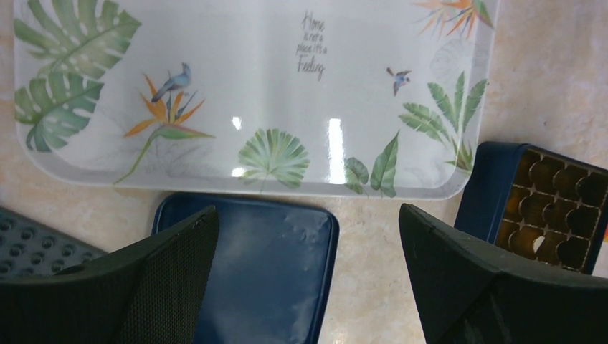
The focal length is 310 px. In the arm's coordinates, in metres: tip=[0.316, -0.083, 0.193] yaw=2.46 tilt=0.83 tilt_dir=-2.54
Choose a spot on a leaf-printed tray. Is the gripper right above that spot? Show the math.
Leaf-printed tray: at (309, 97)
Where the gripper would land: (259, 178)
Gap right in the picture ≈ 0.051 m
Gap up in the picture ≈ 0.082 m
Picture right, in the arm's axes = (cos(yaw), sin(yaw)) = (cos(2.46), sin(2.46)) = (-0.777, 0.630)
Picture up, in the arm's axes = (-sin(yaw), cos(yaw)) = (-0.630, -0.777)
Move = gap right × picture right + gap up × picture up = 0.051 × (-0.777, 0.630) + 0.082 × (-0.630, -0.777) = (-0.091, -0.032) m
Target = tip + move = (0.316, -0.083) + (-0.091, -0.032) = (0.225, -0.115) m
Length of the move = √((-0.091)² + (-0.032)²) = 0.096 m
Lined up (within 0.02 m)? 0.096 ≥ 0.02, so no
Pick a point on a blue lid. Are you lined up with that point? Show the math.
Blue lid: at (267, 292)
Where the gripper would land: (259, 178)
Gap right in the picture ≈ 0.008 m
Gap up in the picture ≈ -0.126 m
Picture right, in the arm's axes = (cos(yaw), sin(yaw)) = (cos(2.46), sin(2.46)) = (-0.777, 0.630)
Picture up, in the arm's axes = (-sin(yaw), cos(yaw)) = (-0.630, -0.777)
Move = gap right × picture right + gap up × picture up = 0.008 × (-0.777, 0.630) + (-0.126) × (-0.630, -0.777) = (0.073, 0.103) m
Target = tip + move = (0.316, -0.083) + (0.073, 0.103) = (0.389, 0.020) m
Length of the move = √(0.073² + 0.103²) = 0.126 m
Lined up (within 0.02 m)? 0.126 ≥ 0.02, so no
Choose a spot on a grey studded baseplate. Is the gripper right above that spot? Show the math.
Grey studded baseplate: at (41, 251)
Where the gripper would land: (259, 178)
Gap right in the picture ≈ -0.187 m
Gap up in the picture ≈ -0.057 m
Picture right, in the arm's axes = (cos(yaw), sin(yaw)) = (cos(2.46), sin(2.46)) = (-0.777, 0.630)
Picture up, in the arm's axes = (-sin(yaw), cos(yaw)) = (-0.630, -0.777)
Move = gap right × picture right + gap up × picture up = -0.187 × (-0.777, 0.630) + (-0.057) × (-0.630, -0.777) = (0.181, -0.074) m
Target = tip + move = (0.316, -0.083) + (0.181, -0.074) = (0.497, -0.157) m
Length of the move = √(0.181² + (-0.074)²) = 0.196 m
Lined up (within 0.02 m)? 0.196 ≥ 0.02, so no
